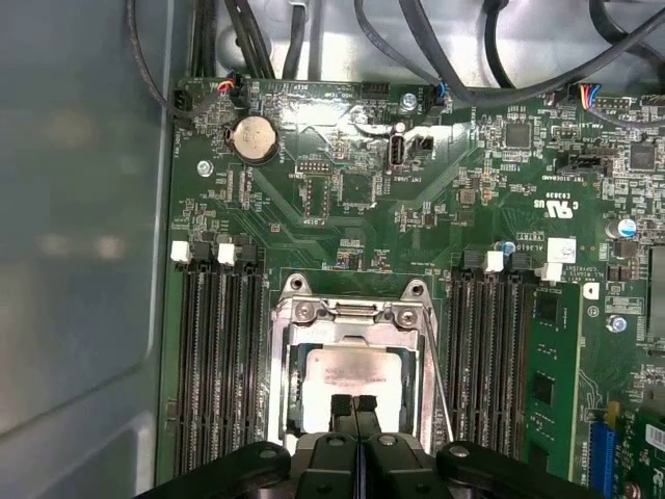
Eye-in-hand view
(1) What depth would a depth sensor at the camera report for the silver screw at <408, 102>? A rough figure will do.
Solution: About 19 centimeters.
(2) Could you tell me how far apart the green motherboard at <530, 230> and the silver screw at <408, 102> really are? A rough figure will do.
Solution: About 8 centimeters.
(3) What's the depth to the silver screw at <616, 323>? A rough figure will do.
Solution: About 19 centimeters.
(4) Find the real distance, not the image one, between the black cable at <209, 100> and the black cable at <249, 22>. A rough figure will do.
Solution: About 6 centimeters.
